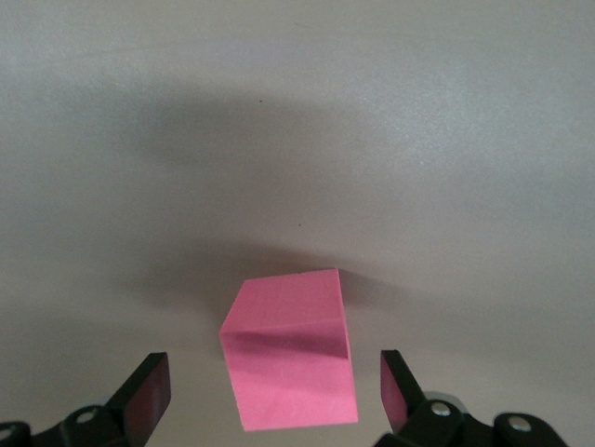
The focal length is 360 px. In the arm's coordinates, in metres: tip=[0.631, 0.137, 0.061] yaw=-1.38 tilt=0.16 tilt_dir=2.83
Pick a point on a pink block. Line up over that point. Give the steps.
Pink block: pixel (284, 330)
Spot straight below the gripper: (276, 356)
Error right in the image ≈ 0.004 m
Error up in the image ≈ 0.014 m
Image right, in the arm's axes = (cos(yaw), sin(yaw)) = (cos(-1.38), sin(-1.38)) = (0.190, -0.982)
Image up, in the arm's axes = (-sin(yaw), cos(yaw)) = (0.982, 0.190)
Move = error right × image right + error up × image up = 0.004 × (0.190, -0.982) + 0.014 × (0.982, 0.190) = (0.015, -0.001) m
New position = tip + move = (0.631, 0.137) + (0.015, -0.001) = (0.646, 0.136) m
Length of the move = √(0.015² + (-0.001)²) = 0.015 m
Lined up already (within 0.02 m)? 0.015 < 0.02, so yes
